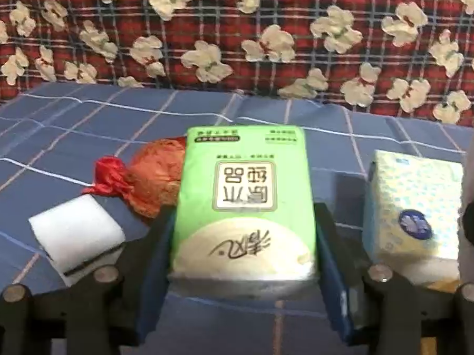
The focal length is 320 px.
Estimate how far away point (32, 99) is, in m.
0.456
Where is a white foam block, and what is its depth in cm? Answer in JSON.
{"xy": [75, 232], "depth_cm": 18.7}
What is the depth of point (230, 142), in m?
0.129
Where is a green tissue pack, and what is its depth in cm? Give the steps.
Pixel: (245, 235)
Edge pixels: (176, 211), (313, 211)
Apparent size = 313 - 176 = 137 px
Actual size ≈ 4.7 cm
Distance = focal length · actual size / apparent size = 320 · 4.7 / 137 = 11.0 cm
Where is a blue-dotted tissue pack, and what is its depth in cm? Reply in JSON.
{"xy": [412, 206], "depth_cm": 19.6}
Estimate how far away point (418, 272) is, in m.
0.164
